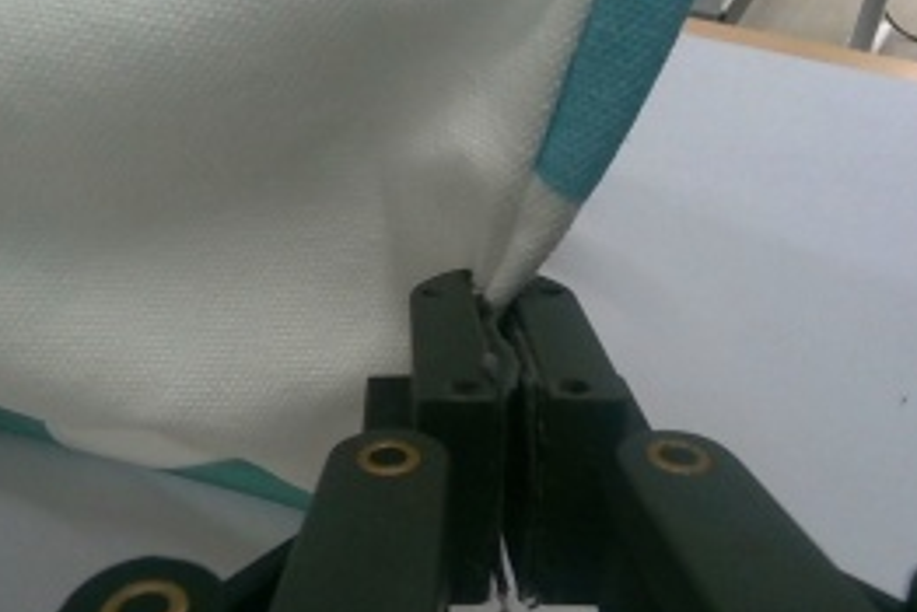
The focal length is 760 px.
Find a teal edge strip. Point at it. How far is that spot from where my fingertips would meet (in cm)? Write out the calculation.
Where the fingertips would meet: at (482, 337), depth ≈ 11.2 cm
Teal edge strip: at (617, 40), depth ≈ 9.0 cm
Ahead = object depth − fingertip depth = 9.0 − 11.2 = -2.2 cm
Right of the fingertips ≈ 1.4 cm
Down from the fingertips ≈ -3.6 cm
Straight-line distance = √(ahead² + right² + down²) = √((-2.2)² + 1.4² + (-3.6)²) = 4.4 cm
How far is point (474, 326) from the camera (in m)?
0.094
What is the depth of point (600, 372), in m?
0.085
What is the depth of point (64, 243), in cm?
12.6
